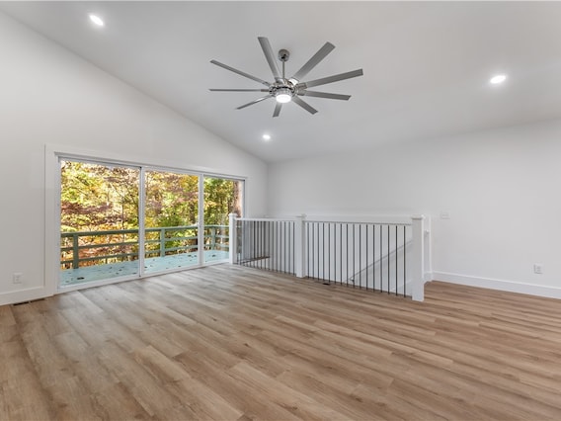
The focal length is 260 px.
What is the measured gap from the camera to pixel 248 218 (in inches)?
244

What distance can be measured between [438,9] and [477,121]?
93.6 inches

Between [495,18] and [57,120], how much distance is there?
18.5 ft

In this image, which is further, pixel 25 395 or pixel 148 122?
pixel 148 122

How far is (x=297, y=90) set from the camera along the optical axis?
283cm

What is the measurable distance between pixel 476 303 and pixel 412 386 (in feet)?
8.10

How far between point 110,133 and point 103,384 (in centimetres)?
396

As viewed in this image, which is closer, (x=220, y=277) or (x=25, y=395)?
(x=25, y=395)

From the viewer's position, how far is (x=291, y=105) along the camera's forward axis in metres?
4.49

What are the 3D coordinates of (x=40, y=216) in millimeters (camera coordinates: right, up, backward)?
(-3489, -92, -3698)

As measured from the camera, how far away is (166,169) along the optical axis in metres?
5.18

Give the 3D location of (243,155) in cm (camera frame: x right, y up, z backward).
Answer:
(-97, 142, -668)

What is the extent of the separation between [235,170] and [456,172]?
4654mm

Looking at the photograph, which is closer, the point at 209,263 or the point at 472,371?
the point at 472,371

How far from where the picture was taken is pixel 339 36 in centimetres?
299

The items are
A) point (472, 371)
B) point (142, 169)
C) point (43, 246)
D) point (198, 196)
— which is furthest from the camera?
point (198, 196)

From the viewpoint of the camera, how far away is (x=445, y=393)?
5.95 feet

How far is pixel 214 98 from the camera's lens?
15.0 feet

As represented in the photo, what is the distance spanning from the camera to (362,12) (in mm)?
2680

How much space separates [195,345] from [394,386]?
171 centimetres

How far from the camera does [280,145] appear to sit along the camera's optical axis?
616cm

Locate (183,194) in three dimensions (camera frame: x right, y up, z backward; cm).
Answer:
(-207, 35, -545)

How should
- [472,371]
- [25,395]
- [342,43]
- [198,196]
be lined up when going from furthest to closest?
[198,196] > [342,43] > [472,371] > [25,395]
